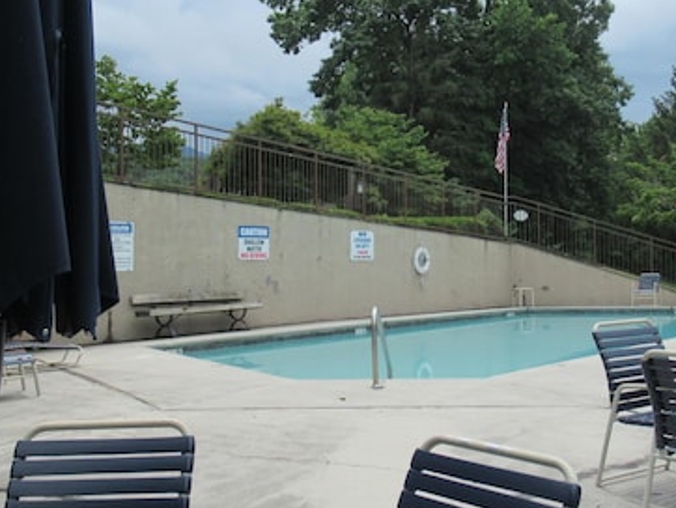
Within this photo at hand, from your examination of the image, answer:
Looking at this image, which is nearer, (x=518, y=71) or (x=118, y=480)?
(x=118, y=480)

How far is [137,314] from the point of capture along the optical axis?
11.7 meters

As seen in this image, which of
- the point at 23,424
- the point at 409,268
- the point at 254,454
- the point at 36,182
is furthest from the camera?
the point at 409,268

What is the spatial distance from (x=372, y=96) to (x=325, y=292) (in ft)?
41.6

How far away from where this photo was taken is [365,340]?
1335 centimetres

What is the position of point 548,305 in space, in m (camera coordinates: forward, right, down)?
(18.57, 5.36, 1.31)

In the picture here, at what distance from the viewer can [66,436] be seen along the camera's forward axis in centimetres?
523

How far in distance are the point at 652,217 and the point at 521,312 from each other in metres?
6.47

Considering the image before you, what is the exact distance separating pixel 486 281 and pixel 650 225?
6.90 metres

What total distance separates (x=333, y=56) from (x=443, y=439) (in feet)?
84.7

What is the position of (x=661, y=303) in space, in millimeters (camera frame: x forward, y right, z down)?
(17977, 8085, 1235)

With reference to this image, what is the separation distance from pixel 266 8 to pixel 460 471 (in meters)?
27.5

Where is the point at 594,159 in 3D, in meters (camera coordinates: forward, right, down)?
(26.14, 9.29, -3.41)

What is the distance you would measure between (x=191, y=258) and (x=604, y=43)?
71.3 ft

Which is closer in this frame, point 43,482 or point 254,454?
point 43,482

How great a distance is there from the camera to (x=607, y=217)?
25.9 m

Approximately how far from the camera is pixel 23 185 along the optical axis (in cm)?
125

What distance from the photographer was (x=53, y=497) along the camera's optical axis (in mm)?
2222

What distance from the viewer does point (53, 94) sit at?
4.56ft

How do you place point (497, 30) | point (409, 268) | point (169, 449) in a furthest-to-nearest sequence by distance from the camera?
1. point (497, 30)
2. point (409, 268)
3. point (169, 449)

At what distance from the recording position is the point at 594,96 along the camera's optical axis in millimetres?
26056

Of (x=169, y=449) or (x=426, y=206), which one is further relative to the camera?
(x=426, y=206)

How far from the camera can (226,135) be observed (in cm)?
1344
